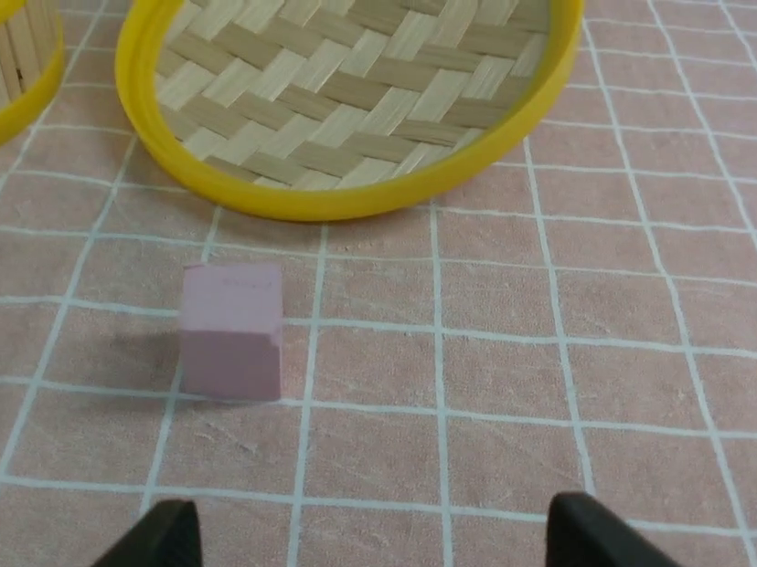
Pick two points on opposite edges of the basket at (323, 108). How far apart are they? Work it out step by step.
Real size ≈ 19.6 cm
Opposite edges: (125, 110), (548, 110)
Size in the image = 548 − 125 = 423 px
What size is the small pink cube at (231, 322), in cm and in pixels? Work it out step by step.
Real size ≈ 4.8 cm
Opposite edges: (231, 264), (231, 399)
Size in the image = 399 − 264 = 135 px
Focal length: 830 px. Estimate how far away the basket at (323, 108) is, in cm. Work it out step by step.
Distance from the camera = focal length × real size ÷ size in the image = 830 × 19.6 ÷ 423 = 38.5 cm
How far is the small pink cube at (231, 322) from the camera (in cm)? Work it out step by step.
Distance from the camera = focal length × real size ÷ size in the image = 830 × 4.8 ÷ 135 = 29.5 cm
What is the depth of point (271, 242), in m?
0.355
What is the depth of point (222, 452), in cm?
28.2
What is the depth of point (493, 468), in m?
0.281
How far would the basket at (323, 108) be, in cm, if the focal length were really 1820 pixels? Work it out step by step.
Distance from the camera = focal length × real size ÷ size in the image = 1820 × 19.6 ÷ 423 = 84.3 cm
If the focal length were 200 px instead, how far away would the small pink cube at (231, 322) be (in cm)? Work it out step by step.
Distance from the camera = focal length × real size ÷ size in the image = 200 × 4.8 ÷ 135 = 7.1 cm
